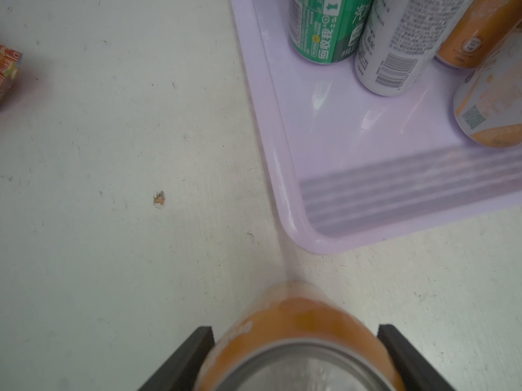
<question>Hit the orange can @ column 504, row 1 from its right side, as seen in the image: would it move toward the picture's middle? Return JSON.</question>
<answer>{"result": "yes"}</answer>
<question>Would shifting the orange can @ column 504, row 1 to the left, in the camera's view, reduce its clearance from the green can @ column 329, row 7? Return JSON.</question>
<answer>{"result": "yes"}</answer>
